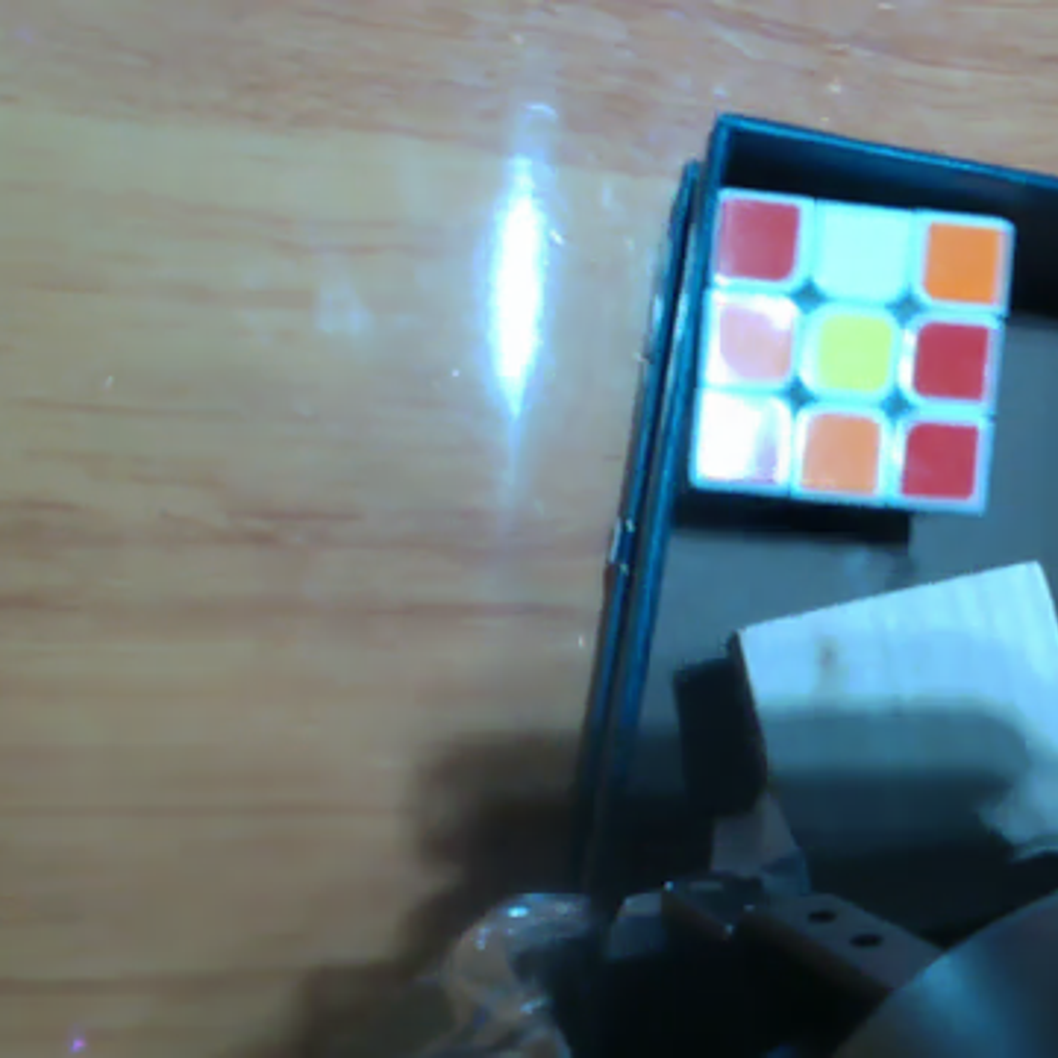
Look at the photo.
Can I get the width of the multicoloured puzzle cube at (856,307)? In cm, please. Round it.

6 centimeters

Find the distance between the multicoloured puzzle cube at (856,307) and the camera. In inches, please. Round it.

It's roughly 10 inches from the lens.

